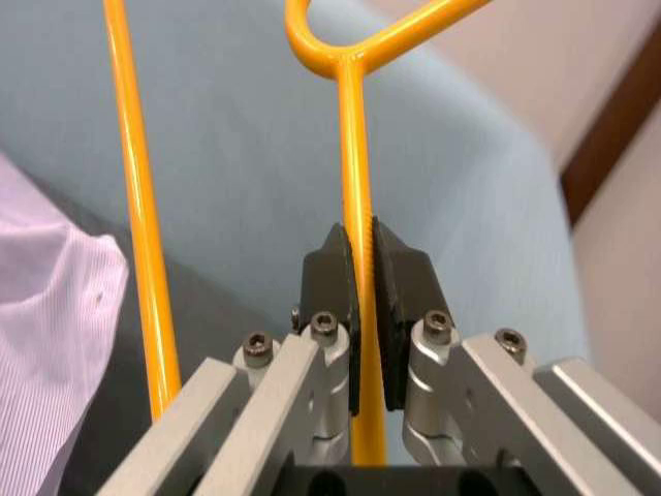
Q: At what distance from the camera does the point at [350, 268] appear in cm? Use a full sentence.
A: The point at [350, 268] has a depth from the camera of 10.7 cm.
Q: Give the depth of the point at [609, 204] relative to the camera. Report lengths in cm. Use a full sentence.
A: The point at [609, 204] is at a depth of 52.1 cm.
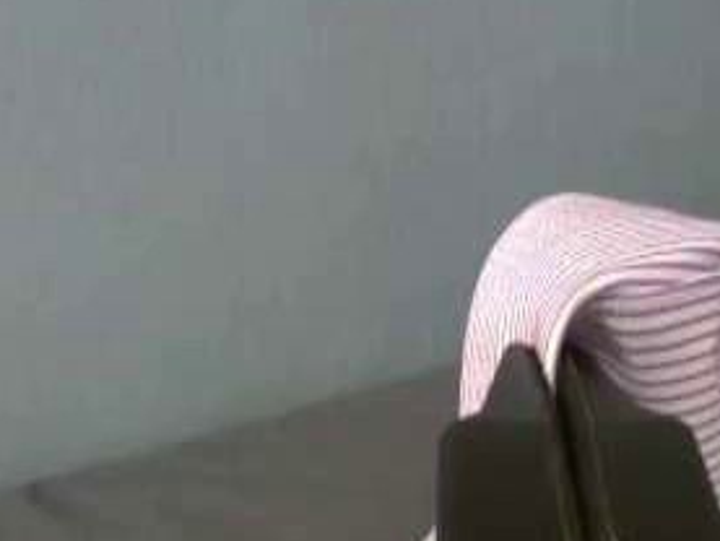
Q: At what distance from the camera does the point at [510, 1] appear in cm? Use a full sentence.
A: The point at [510, 1] has a depth from the camera of 54.9 cm.
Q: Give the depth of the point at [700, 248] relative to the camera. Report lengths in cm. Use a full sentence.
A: The point at [700, 248] is at a depth of 14.6 cm.
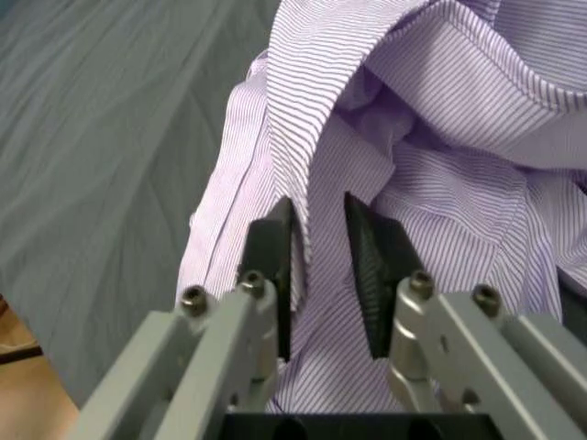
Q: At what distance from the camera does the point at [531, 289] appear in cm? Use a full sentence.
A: The point at [531, 289] has a depth from the camera of 15.8 cm.
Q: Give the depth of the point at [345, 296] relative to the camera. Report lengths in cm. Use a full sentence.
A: The point at [345, 296] is at a depth of 15.1 cm.
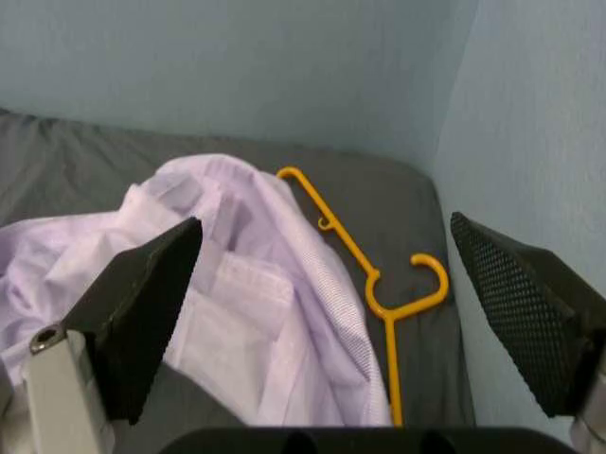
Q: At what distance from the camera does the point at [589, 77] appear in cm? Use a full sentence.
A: The point at [589, 77] has a depth from the camera of 24.6 cm.
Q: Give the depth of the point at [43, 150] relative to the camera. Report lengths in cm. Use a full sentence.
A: The point at [43, 150] is at a depth of 64.1 cm.
